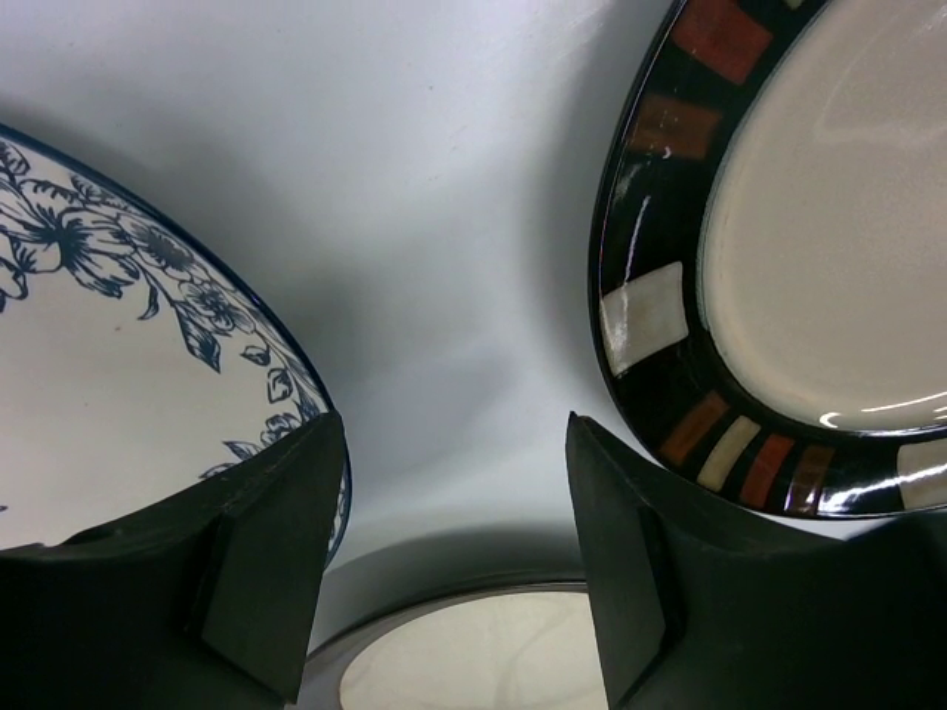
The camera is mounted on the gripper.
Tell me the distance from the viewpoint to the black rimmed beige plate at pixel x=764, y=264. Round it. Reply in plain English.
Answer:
Depth: 0.16 m.
